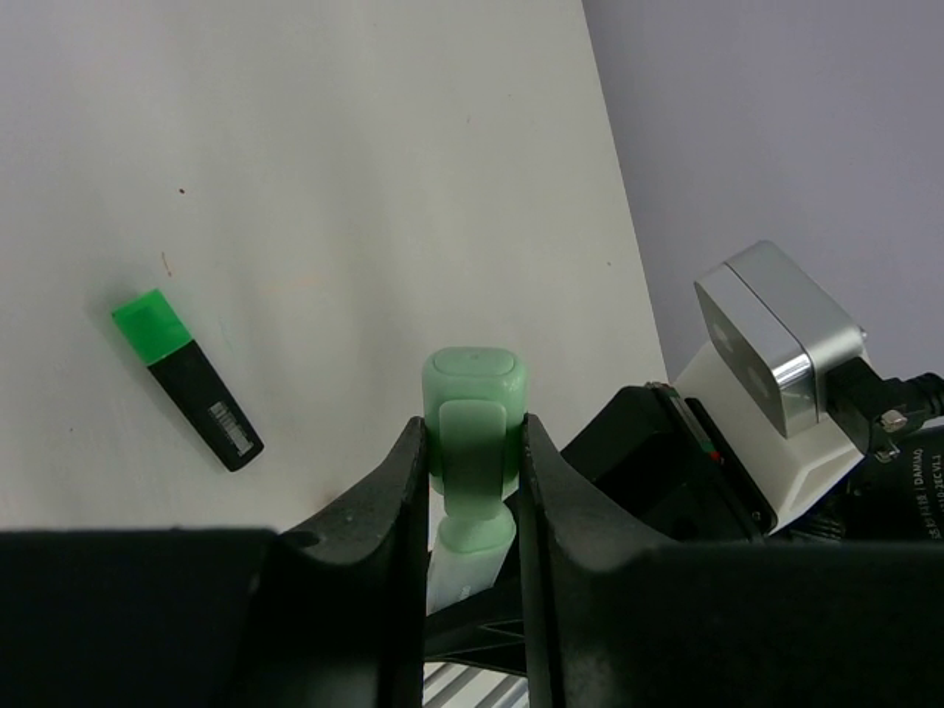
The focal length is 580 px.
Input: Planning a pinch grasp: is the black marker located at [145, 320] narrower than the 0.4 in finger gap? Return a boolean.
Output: false
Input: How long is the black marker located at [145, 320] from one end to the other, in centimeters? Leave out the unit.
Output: 10.3
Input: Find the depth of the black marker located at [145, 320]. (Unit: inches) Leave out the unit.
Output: 11.4
